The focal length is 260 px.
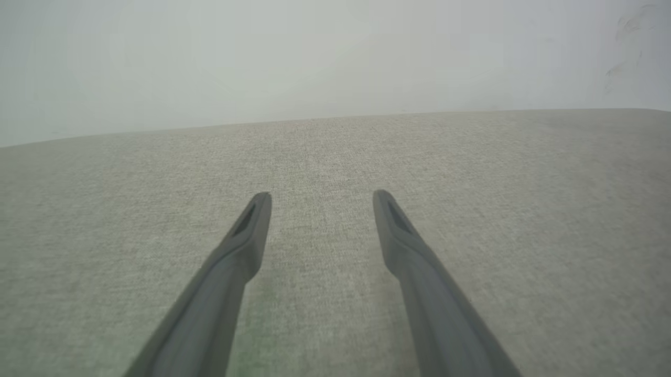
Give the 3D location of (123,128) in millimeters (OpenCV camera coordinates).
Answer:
(-383, -94, 450)

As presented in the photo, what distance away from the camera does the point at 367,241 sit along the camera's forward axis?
135 millimetres

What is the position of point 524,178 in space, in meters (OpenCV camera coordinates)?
(0.138, -0.001, 0.184)

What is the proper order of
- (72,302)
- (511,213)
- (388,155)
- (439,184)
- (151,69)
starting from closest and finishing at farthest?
1. (72,302)
2. (511,213)
3. (439,184)
4. (388,155)
5. (151,69)

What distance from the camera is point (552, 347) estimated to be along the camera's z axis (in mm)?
93

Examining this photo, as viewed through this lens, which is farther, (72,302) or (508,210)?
(508,210)

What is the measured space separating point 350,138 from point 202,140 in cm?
14.6

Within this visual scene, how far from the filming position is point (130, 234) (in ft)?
0.456

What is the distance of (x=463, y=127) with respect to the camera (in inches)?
10.65

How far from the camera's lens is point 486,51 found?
46.2cm

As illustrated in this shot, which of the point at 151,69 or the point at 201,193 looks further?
the point at 151,69

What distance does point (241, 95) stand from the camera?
447mm

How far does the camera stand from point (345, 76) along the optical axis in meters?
0.453

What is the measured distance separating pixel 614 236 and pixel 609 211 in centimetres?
2.7

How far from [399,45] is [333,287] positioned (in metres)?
0.441

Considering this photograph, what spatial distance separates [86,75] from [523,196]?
0.605 m

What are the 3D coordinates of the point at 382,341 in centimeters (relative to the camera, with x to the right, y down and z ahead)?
(1.8, 6.1, 9.6)

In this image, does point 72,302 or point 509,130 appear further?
point 509,130

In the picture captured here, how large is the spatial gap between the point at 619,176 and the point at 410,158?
0.161 m

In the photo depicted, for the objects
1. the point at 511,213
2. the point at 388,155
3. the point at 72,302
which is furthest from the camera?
the point at 388,155

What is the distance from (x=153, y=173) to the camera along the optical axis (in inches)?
7.63

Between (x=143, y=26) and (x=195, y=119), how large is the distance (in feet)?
0.509

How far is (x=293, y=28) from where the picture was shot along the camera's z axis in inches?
15.78
